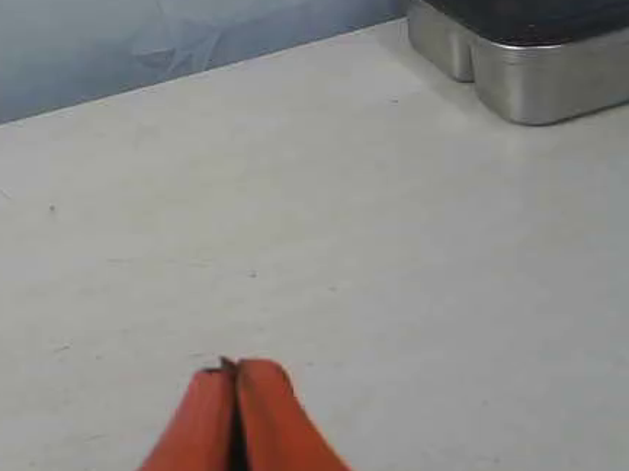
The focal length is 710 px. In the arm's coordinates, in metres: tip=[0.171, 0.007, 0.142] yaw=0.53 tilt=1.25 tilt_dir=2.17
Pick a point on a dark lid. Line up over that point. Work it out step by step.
Dark lid: at (541, 10)
Where the gripper would land: below the image
Error right in the image ≈ 0.176 m
Error up in the image ≈ 0.368 m
Image right, in the arm's axes = (cos(yaw), sin(yaw)) = (cos(0.53), sin(0.53)) = (0.863, 0.506)
Image up, in the arm's axes = (-sin(yaw), cos(yaw)) = (-0.506, 0.863)
Move = error right × image right + error up × image up = 0.176 × (0.863, 0.506) + 0.368 × (-0.506, 0.863) = (-0.034, 0.407) m
New position = tip + move = (0.171, 0.007) + (-0.034, 0.407) = (0.137, 0.414) m
Distance to move = √((-0.034)² + 0.407²) = 0.408 m
Already lined up (within 0.02 m)? 0.408 ≥ 0.02, so no
